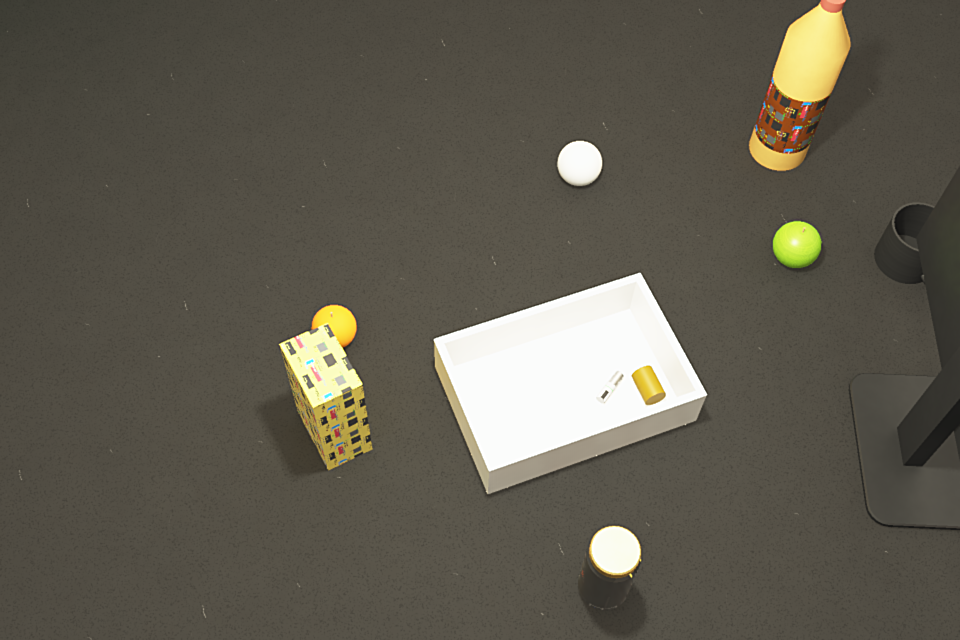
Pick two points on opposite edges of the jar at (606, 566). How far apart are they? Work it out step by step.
Physical span ≈ 5.9 cm
Opposite edges: (584, 559), (634, 576)
Span in pixels = √((634 - 584)² + (576 - 559)²) = 53 px
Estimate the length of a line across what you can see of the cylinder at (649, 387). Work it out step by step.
Physical span ≈ 5.0 cm
Opposite edges: (640, 368), (657, 402)
Span in pixels = √((657 - 640)² + (402 - 368)²) = 38 px
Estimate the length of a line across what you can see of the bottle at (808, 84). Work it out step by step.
Physical span ≈ 8.5 cm
Opposite edges: (773, 72), (831, 92)
Span in pixels = √((831 - 773)² + (92 - 72)²) = 61 px
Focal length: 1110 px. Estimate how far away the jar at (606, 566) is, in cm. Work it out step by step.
Depth = focal length · physical span / span in pixels = 1110 · 5.9 / 53 = 123.6 cm
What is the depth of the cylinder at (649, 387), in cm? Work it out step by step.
Depth = focal length · physical span / span in pixels = 1110 · 5.0 / 38 = 146.1 cm
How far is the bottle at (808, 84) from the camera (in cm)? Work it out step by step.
Depth = focal length · physical span / span in pixels = 1110 · 8.5 / 61 = 154.7 cm
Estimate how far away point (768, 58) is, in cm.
184.4
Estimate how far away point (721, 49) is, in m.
1.85
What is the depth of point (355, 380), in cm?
131.3
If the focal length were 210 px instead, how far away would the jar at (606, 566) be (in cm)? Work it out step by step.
Depth = focal length · physical span / span in pixels = 210 · 5.9 / 53 = 23.4 cm
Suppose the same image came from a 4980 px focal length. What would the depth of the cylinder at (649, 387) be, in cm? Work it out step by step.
Depth = focal length · physical span / span in pixels = 4980 · 5.0 / 38 = 655.3 cm
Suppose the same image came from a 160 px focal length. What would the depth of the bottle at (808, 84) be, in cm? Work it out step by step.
Depth = focal length · physical span / span in pixels = 160 · 8.5 / 61 = 22.3 cm
